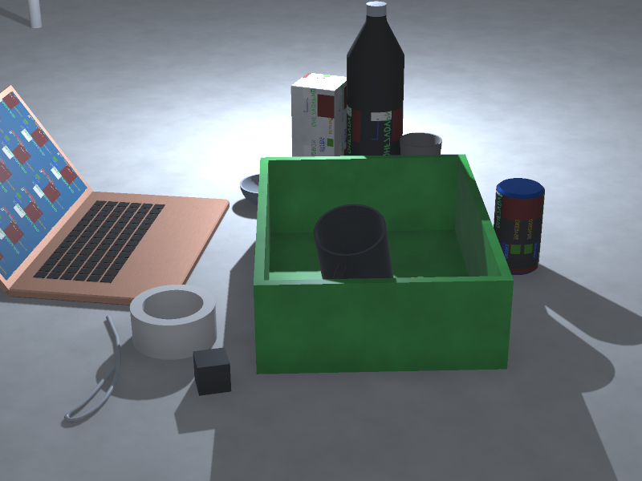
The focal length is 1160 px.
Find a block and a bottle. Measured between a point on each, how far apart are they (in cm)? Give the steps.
Block: at (212, 371), depth: about 132.9 cm
Bottle: at (375, 87), depth: about 174.0 cm
Offset in the image plane: about 43.3 cm
Depth offset = 174.0 - 132.9 = 41.1 cm
Distance = sqrt(offset in the image plane^2 + depth offset^2) = sqrt(43.3^2 + 41.1^2) = 59.7 cm
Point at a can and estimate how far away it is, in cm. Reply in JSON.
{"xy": [519, 223], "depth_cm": 156.8}
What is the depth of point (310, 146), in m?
1.807
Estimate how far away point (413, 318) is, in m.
1.353
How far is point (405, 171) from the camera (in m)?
1.692
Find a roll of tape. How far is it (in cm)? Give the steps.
Location: (173, 332)
Edge pixels: (131, 324), (215, 319)
Apparent size = sqrt((215 - 131)^2 + (324 - 319)^2) = 84 px
True size: about 10.3 cm
Depth = focal length * true size / apparent size = 1160 * 10.3 / 84 = 142.2 cm
